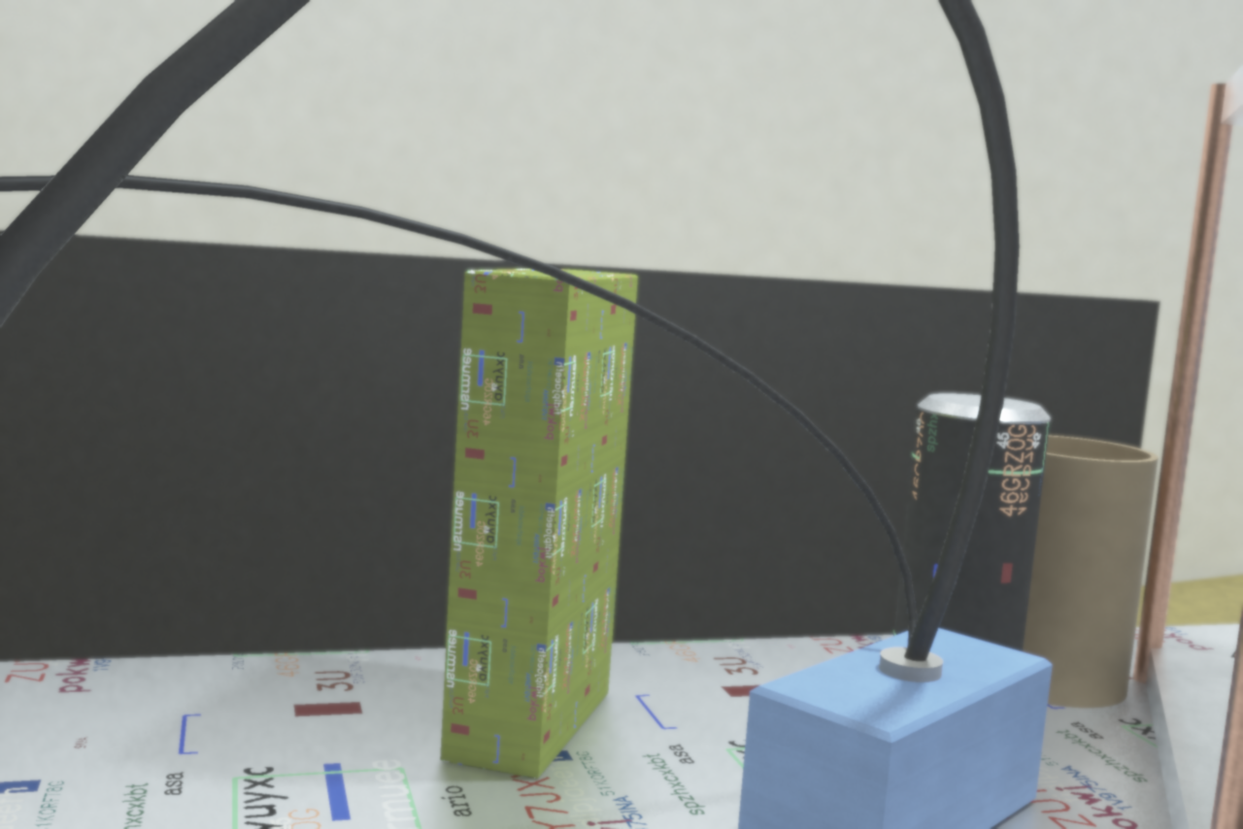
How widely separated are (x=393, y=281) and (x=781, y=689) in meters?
0.569

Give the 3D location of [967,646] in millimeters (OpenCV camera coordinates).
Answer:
(124, 84, 455)

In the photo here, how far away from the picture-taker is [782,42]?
10.418 feet

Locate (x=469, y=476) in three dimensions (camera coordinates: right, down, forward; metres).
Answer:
(-0.053, 0.021, 0.439)

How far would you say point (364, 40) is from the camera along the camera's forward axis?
266.0 cm

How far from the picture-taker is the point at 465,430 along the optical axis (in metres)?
0.437

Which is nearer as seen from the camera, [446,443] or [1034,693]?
[1034,693]

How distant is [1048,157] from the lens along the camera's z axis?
3695 millimetres

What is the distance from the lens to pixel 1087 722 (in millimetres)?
539

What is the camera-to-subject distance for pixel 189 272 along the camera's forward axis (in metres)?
0.855

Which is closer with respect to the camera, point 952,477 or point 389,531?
point 952,477

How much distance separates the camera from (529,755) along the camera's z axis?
17.53 inches

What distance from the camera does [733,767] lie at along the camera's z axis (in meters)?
0.468

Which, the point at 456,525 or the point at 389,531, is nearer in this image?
the point at 456,525

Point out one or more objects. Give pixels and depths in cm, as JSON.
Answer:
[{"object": "box", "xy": [534, 514], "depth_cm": 43.4}]

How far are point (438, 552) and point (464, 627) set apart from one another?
496 millimetres

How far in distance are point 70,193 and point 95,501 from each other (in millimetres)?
739

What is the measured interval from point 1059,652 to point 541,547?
0.842 ft
